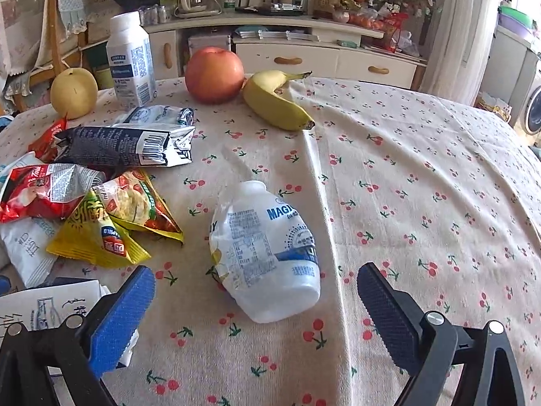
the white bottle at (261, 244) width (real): 58 mm
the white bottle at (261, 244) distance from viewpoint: 141 mm
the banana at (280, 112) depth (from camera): 245 mm
